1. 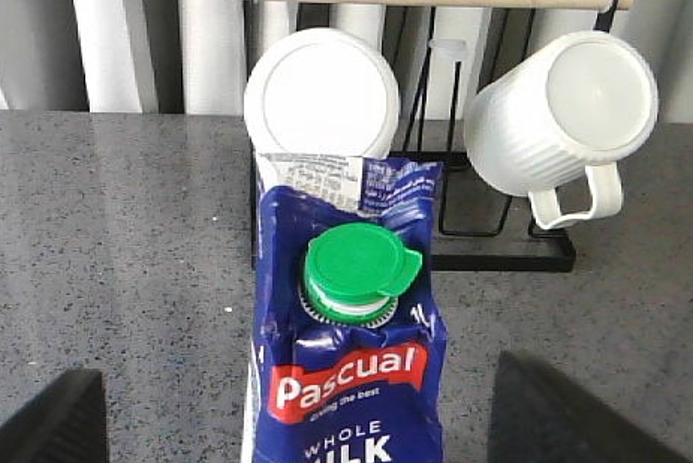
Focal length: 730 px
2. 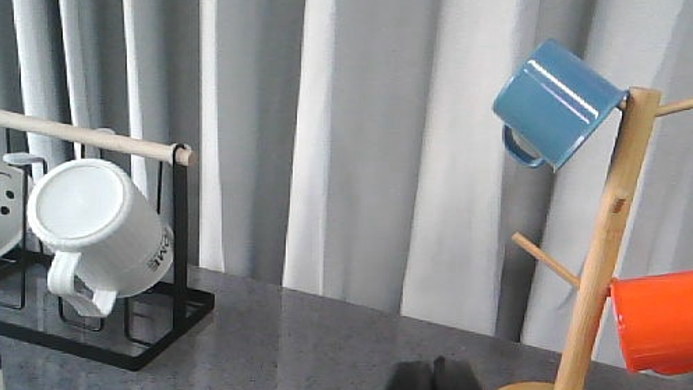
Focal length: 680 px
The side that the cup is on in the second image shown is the right.
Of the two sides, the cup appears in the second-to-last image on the right.
